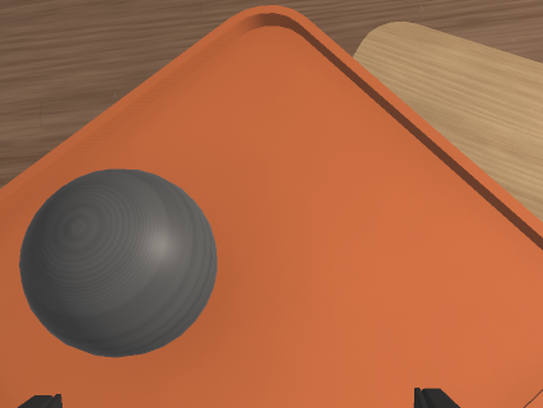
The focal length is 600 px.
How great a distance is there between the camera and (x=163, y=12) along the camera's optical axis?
0.887 ft

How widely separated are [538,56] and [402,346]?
0.123 metres

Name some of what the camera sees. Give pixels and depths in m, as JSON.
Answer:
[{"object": "tray", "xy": [296, 305], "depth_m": 0.200}, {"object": "ball", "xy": [119, 263], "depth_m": 0.159}]

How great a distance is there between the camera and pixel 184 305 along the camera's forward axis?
17.1 cm

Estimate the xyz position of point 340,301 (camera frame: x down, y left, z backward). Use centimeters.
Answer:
(3.2, -2.3, -19.7)

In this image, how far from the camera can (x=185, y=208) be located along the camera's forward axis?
0.578 feet

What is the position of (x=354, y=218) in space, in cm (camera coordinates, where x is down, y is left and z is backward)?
(0.5, -2.9, -20.8)

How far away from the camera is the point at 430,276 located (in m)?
0.194

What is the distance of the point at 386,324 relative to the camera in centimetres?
19.1

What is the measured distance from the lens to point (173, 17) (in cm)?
26.8

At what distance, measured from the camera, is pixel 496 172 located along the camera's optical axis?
0.207 meters

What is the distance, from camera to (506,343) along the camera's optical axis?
0.593ft
